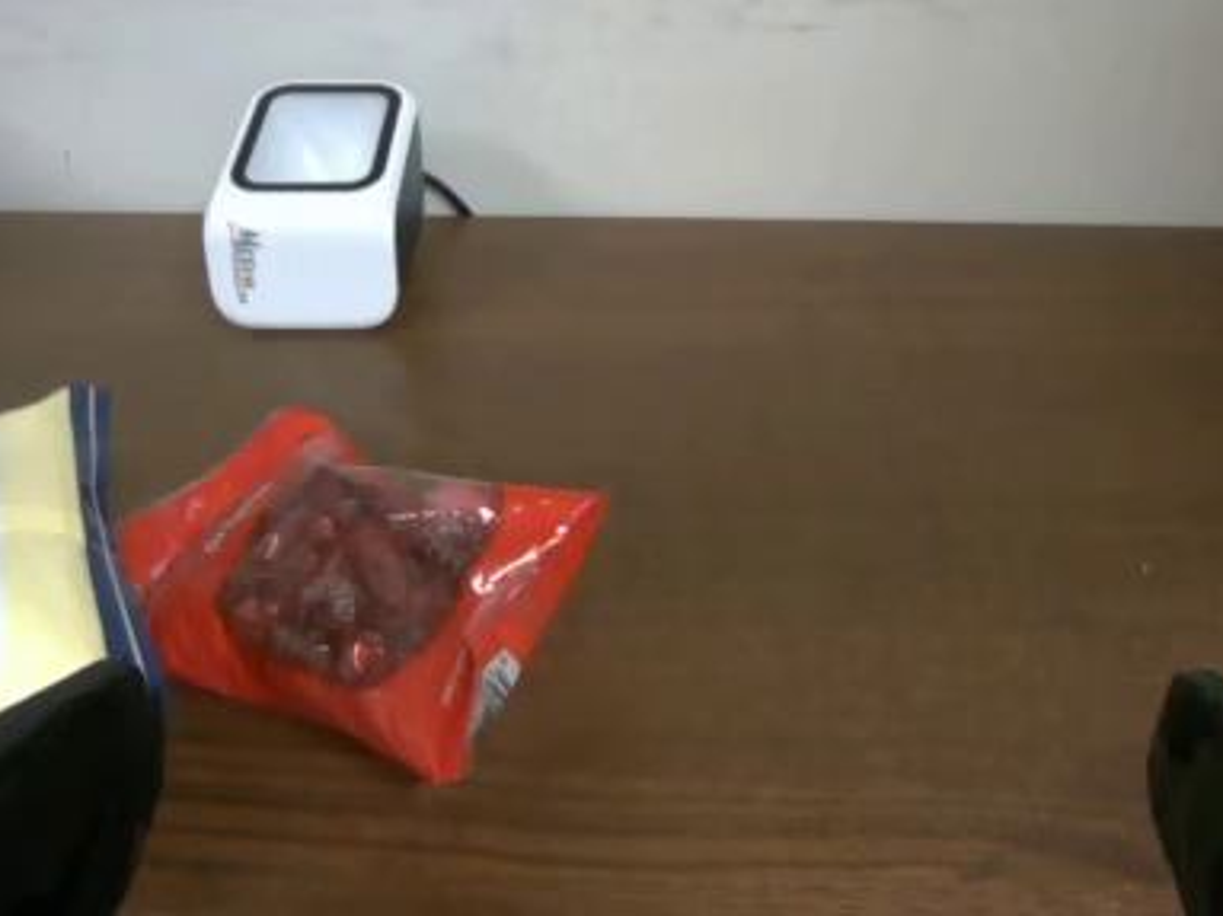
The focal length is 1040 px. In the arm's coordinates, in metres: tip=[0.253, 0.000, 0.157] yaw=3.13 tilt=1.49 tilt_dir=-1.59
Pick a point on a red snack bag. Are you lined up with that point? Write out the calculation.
Red snack bag: pixel (352, 582)
Spot straight below the gripper: below the picture
Gap right in the picture ≈ -0.084 m
Gap up in the picture ≈ 0.156 m
Picture right, in the arm's axes = (cos(yaw), sin(yaw)) = (cos(3.13), sin(3.13)) = (-1.000, 0.012)
Picture up, in the arm's axes = (-sin(yaw), cos(yaw)) = (-0.012, -1.000)
Move = gap right × picture right + gap up × picture up = -0.084 × (-1.000, 0.012) + 0.156 × (-0.012, -1.000) = (0.082, -0.157) m
Target = tip + move = (0.253, 0.000) + (0.082, -0.157) = (0.335, -0.157) m
Distance to move = √(0.082² + (-0.157)²) = 0.177 m
Lined up (within 0.02 m)? 0.177 ≥ 0.02, so no
